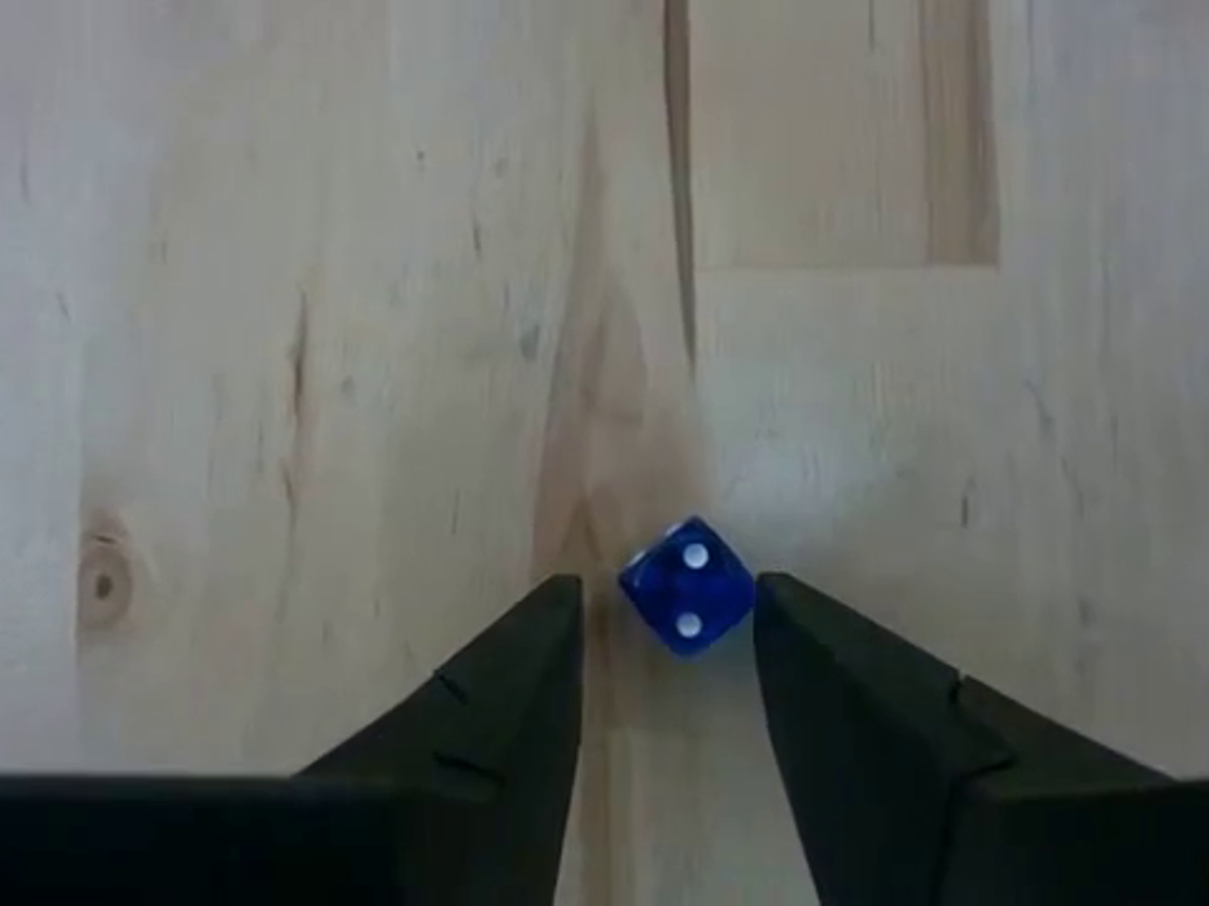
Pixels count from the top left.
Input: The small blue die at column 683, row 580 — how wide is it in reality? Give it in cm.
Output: 1.4 cm.
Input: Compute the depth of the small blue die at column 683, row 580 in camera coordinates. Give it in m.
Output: 0.108 m.
